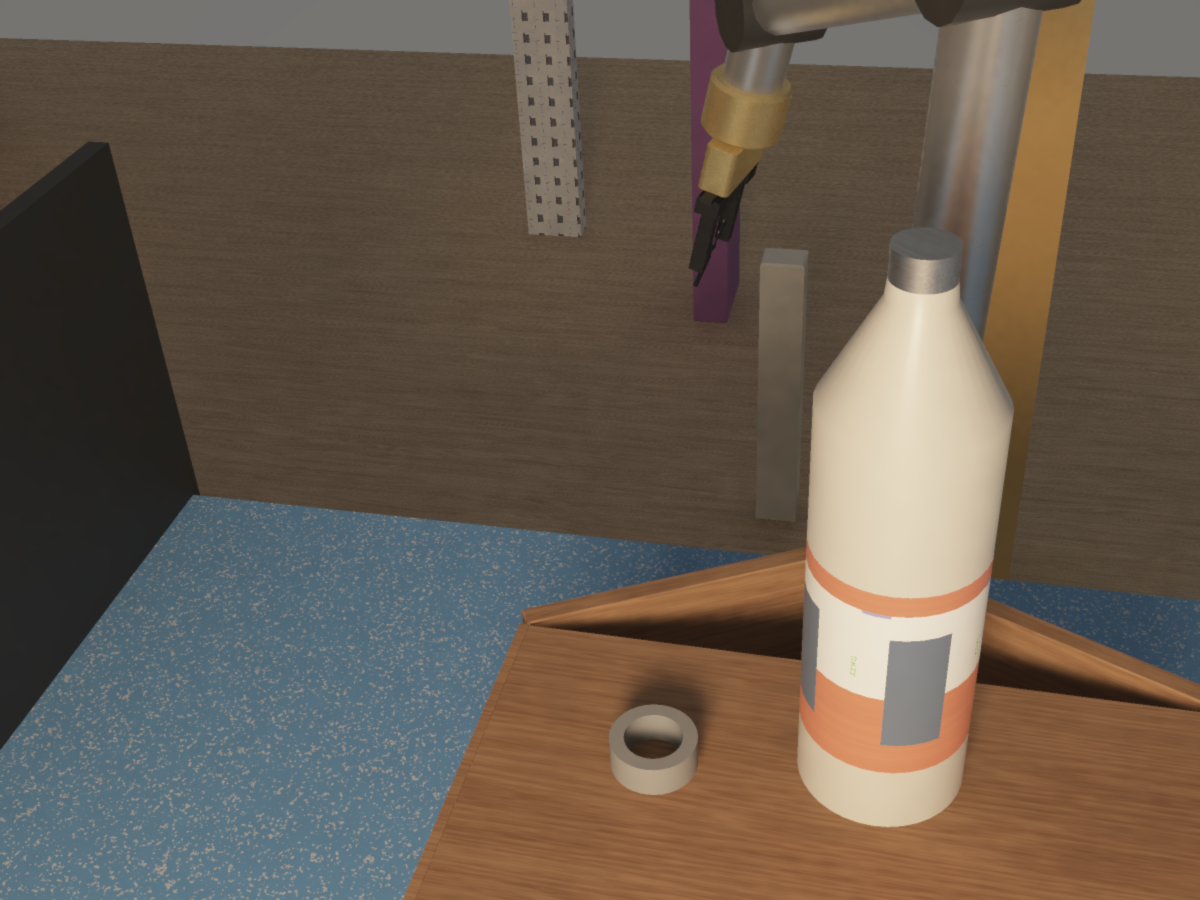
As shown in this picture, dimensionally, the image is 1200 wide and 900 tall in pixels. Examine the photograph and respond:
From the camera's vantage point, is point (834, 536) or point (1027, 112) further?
point (1027, 112)

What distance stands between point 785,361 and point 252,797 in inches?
67.64

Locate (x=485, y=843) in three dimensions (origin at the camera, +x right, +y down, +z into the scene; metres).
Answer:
(-0.059, 0.204, 0.742)

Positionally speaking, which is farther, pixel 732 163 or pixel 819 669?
pixel 732 163

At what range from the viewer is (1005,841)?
0.727 metres

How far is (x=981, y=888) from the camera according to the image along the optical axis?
70.4 cm

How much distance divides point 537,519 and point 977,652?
2.266m

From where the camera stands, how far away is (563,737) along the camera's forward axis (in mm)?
800

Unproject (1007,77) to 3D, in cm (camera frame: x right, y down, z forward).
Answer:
(22.4, -20.4, 78.7)

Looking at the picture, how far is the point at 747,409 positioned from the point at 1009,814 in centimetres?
251.4

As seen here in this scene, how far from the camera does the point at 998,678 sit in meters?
0.887

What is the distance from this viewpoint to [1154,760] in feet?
2.512

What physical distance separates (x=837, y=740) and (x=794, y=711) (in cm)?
9.1

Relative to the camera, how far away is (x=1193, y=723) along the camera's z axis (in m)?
0.786

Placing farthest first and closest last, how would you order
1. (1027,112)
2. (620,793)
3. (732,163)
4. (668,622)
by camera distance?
(1027,112), (732,163), (668,622), (620,793)

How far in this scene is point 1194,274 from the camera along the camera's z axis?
3.644 metres

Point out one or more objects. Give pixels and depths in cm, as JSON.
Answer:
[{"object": "bottle", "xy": [900, 544], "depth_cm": 63.3}]

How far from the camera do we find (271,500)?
3.040 metres
